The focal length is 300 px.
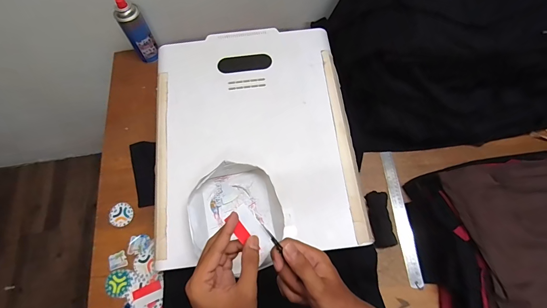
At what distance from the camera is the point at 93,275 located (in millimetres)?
688

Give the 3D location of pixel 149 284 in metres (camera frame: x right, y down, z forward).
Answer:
(-0.279, 0.293, 0.681)

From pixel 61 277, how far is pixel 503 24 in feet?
6.25

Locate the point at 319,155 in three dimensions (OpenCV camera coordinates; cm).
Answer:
(9.2, 0.4, 60.5)

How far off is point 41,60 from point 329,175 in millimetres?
1657

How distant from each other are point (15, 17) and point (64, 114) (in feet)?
1.63

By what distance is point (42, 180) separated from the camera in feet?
5.40

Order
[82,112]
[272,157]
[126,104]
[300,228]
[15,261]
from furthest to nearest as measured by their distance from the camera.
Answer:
1. [82,112]
2. [15,261]
3. [126,104]
4. [272,157]
5. [300,228]

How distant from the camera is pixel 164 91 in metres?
0.67

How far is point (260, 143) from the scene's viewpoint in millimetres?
629

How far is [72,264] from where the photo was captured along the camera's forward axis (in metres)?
1.50

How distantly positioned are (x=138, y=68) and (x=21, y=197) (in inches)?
50.12

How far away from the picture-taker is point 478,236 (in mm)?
582

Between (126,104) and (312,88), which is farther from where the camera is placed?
(126,104)

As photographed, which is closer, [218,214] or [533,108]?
[218,214]

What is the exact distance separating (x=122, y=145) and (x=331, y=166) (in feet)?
1.85

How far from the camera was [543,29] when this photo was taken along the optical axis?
565 millimetres

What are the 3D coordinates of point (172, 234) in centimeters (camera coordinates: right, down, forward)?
(-18.8, 15.0, 56.3)

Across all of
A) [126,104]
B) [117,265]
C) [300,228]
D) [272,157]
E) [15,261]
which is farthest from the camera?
[15,261]

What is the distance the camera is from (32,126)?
64.21 inches

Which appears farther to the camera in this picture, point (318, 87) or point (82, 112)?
point (82, 112)

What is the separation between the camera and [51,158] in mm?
1718

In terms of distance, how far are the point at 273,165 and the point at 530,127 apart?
663mm
